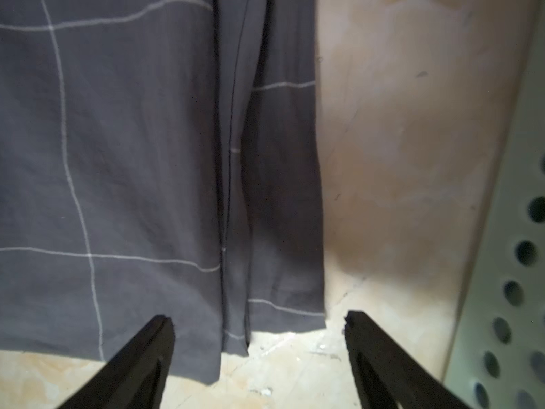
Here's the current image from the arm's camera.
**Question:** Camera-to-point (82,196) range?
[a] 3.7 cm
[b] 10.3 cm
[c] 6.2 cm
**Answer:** b

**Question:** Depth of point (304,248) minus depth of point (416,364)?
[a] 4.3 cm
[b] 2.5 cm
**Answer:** a

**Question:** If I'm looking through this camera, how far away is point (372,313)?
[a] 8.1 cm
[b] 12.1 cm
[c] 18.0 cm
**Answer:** b

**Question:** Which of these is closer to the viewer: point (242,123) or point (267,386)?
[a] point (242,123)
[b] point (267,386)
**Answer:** a

